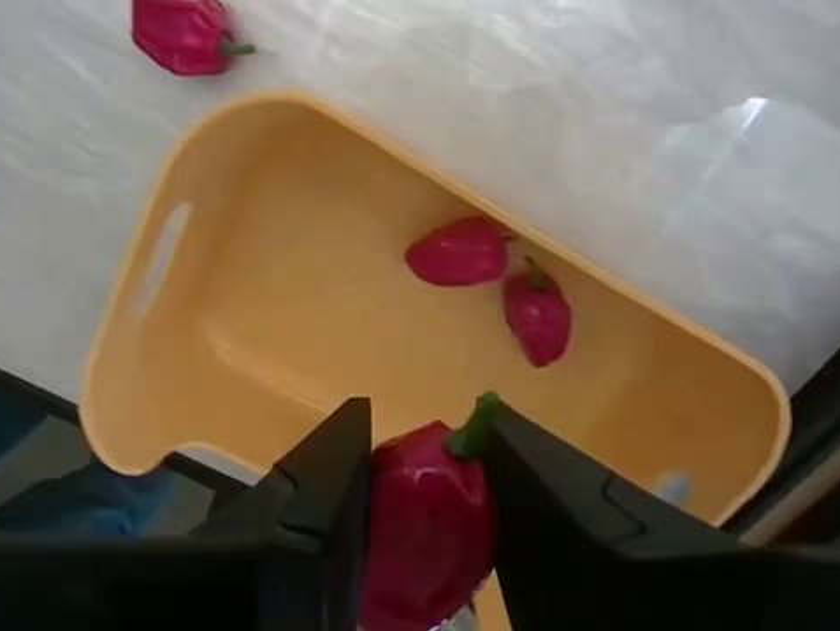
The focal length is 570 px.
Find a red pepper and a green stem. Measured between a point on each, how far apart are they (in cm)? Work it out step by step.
Red pepper: at (181, 27), depth: about 19.6 cm
Green stem: at (466, 442), depth: about 9.8 cm
Difference across the image: about 14.7 cm
Depth difference = 19.6 - 9.8 = 9.8 cm
Total distance = sqrt(difference across the image^2 + depth difference^2) = sqrt(14.7^2 + 9.8^2) = 17.7 cm
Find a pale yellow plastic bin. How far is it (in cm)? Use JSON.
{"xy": [275, 317], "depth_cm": 26.0}
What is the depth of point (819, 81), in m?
0.205
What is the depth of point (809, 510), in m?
0.266
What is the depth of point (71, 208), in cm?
24.9
